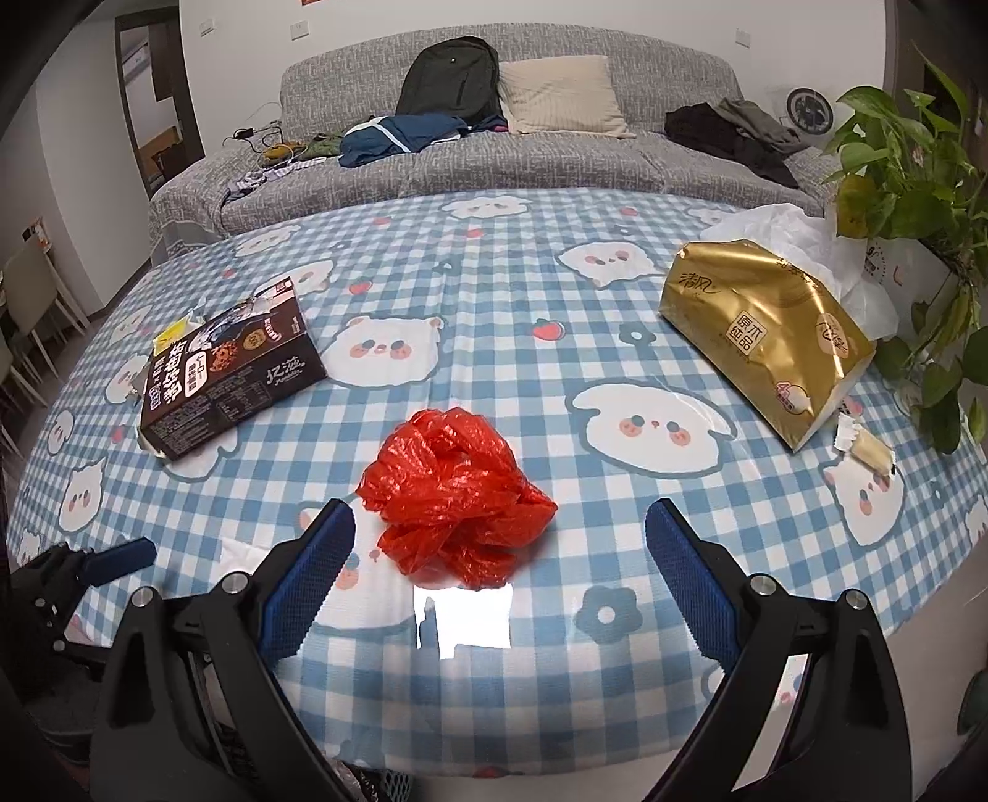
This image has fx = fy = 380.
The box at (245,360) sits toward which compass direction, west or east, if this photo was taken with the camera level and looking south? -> East.
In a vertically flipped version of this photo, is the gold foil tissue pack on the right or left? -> Right.
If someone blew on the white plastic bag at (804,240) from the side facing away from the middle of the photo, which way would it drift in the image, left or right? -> Left.
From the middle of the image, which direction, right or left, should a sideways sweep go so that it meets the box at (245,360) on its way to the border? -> Left.
